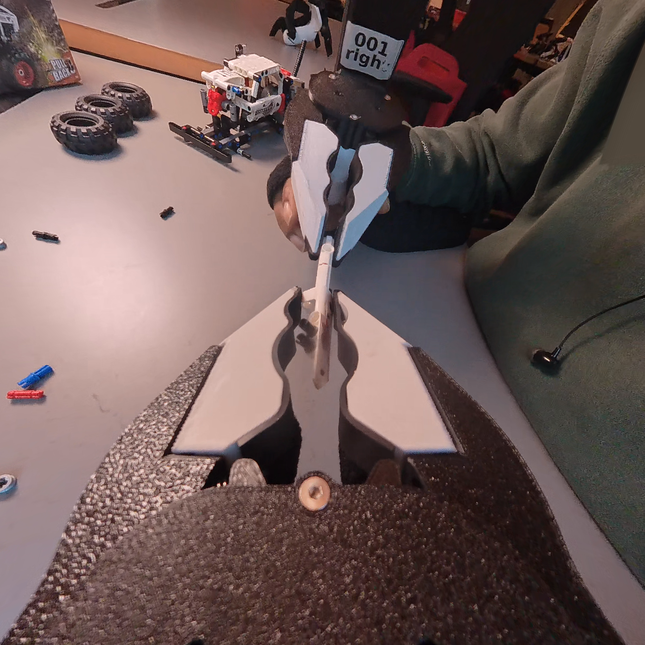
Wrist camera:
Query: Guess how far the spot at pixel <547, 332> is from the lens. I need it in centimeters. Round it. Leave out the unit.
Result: 22
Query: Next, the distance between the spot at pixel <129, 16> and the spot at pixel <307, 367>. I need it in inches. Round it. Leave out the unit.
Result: 31
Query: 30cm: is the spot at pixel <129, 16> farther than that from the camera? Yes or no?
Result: Yes.
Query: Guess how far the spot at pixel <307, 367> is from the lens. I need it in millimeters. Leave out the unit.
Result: 211
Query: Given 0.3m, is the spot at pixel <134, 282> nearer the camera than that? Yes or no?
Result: Yes.
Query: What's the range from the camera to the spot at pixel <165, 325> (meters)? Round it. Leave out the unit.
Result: 0.20
